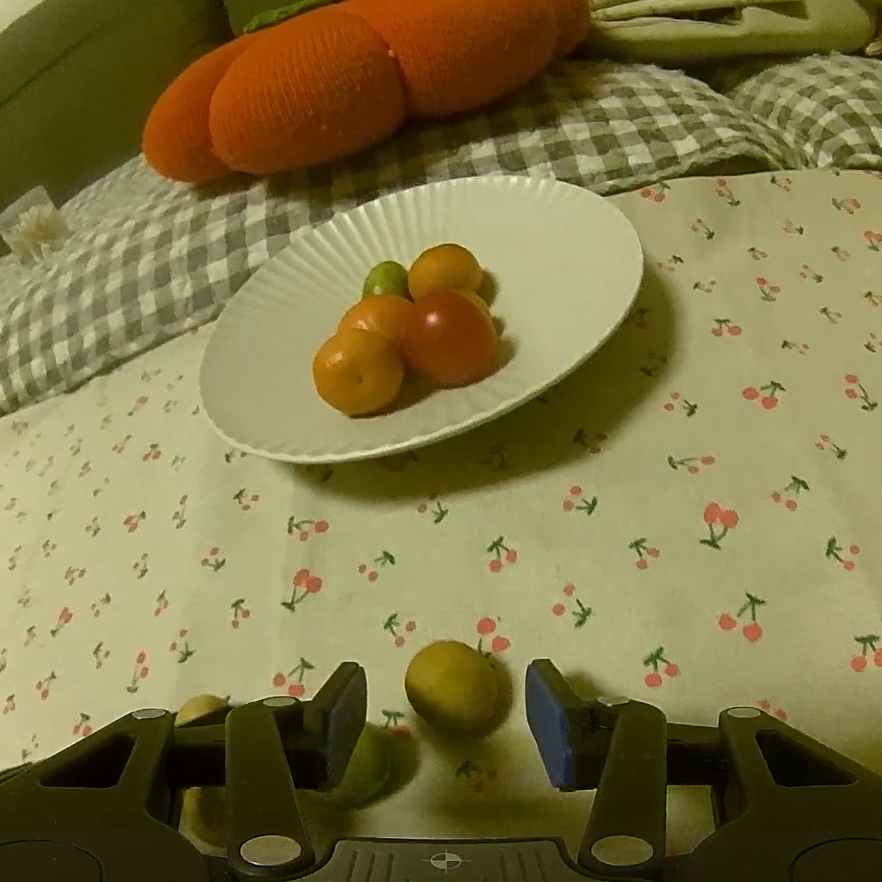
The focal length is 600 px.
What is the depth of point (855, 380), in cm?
20.0
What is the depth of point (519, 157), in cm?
31.2
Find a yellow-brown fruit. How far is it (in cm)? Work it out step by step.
Position in the image: (452, 685)
Opposite edges: (405, 675), (498, 698)
Apparent span = √((498 − 405)² + (698 − 675)²) = 96 px
Actual span ≈ 2.8 cm
Depth = focal length × actual span / apparent span = 600 × 2.8 / 96 = 17.5 cm
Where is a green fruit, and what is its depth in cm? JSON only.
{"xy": [369, 766], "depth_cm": 16.3}
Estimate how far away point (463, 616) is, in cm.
19.9
